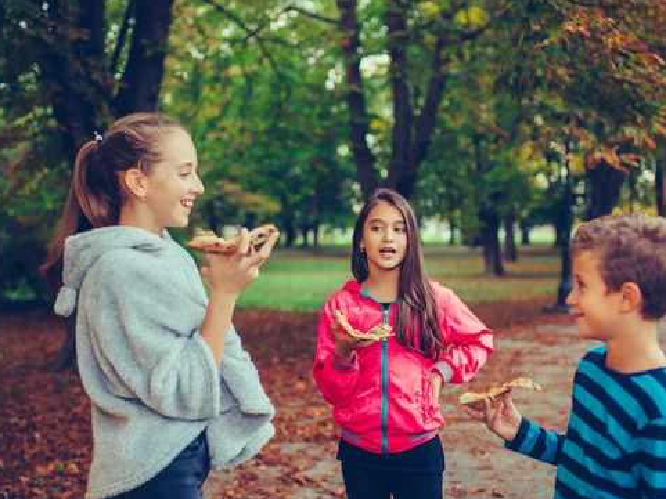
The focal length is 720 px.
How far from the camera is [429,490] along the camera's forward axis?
2783 millimetres

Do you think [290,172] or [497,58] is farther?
[290,172]

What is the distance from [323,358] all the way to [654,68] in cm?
493

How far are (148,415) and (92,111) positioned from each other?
644 cm

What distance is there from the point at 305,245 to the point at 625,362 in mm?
55569

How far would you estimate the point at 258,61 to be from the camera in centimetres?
1106

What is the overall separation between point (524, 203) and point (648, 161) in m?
16.8

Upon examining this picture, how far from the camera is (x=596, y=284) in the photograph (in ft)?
6.55

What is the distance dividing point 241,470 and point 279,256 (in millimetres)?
40986

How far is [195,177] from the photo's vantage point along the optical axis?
237 cm

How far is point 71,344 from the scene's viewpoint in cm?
930

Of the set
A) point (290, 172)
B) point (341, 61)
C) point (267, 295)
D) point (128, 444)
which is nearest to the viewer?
point (128, 444)

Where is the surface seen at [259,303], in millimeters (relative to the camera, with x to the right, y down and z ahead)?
(-1916, 1412, 18761)

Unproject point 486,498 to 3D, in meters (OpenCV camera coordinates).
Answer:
(1.06, 1.72, 4.90)

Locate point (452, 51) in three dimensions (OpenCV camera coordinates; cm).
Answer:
(156, -259, 933)

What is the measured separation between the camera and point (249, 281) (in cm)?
214

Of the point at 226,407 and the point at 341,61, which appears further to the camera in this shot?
the point at 341,61

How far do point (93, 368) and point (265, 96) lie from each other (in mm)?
10317

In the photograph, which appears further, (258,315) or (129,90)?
(258,315)

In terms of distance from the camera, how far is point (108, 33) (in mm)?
10697

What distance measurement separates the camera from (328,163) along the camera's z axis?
14615 mm

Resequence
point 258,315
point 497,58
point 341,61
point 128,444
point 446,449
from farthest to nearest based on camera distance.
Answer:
point 258,315 > point 341,61 > point 497,58 > point 446,449 > point 128,444

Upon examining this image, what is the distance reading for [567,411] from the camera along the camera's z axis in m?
6.96
